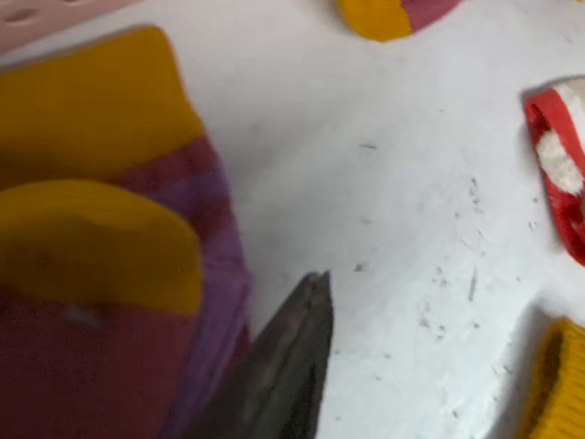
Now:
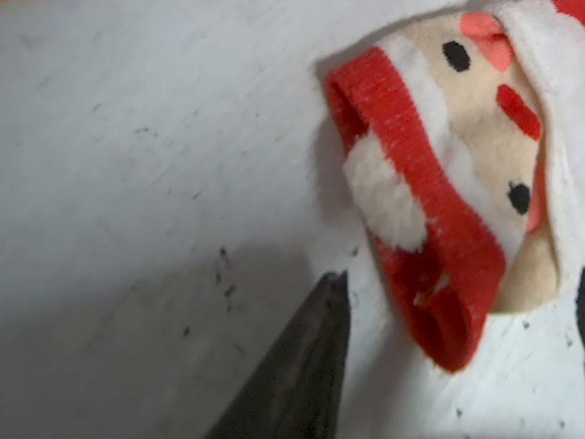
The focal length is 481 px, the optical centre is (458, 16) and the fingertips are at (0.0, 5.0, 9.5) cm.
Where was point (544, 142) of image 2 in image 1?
out of view
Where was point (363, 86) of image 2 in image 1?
[548, 107]
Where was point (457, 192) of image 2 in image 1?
out of view
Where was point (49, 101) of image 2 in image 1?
[406, 88]
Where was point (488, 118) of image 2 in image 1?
out of view
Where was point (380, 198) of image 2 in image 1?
[558, 164]
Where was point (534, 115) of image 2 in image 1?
out of view
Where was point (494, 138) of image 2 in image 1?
out of view
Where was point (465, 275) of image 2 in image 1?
out of view
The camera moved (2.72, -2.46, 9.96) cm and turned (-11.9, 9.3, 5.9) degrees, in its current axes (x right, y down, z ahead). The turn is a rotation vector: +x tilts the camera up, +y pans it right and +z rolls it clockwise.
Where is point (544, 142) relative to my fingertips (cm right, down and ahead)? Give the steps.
Same point in image 1: out of view, so can't triangulate
Depth ≈ 12.5 cm
Right of the camera ≈ 2.2 cm
Down from the camera ≈ 3.1 cm
Offset = (right, down, depth) - fingertips = (2.2, 3.1, 12.5) - (0.0, 5.0, 9.5) = (2.2, -1.9, 3.0) cm
Between the fingers? no
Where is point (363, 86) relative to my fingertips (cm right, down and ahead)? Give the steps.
Same point in image 1: (548, 107)
Lens distortion: small
Corrected for the turn = (548, 107) rotated by (11.9, -9.3, -5.9) degrees = (471, 0)
Disparity in x = 471 - 363 = 108 px
Pixels from centre = 471 - 458 = 13 px
Depth = (focal length * move right - pixels from centre * move ahead) / disparity = (481 * 2.72 - 13 * 9.96) / 108 = (1308.32 - 129.48) / 108 = 1178.84 / 108 = 10.9 cm
Right of the camera = (x - centre x) * depth / focal length = (363 - 458) * 10.9 / 481 = -2.2 cm
Down from the camera = (y - centre y) * depth / focal length = (86 - 16) * 10.9 / 481 = 1.6 cm
Offset = (right, down, depth) - fingertips = (-2.2, 1.6, 10.9) - (0.0, 5.0, 9.5) = (-2.2, -3.4, 1.4) cm
Between the fingers? no
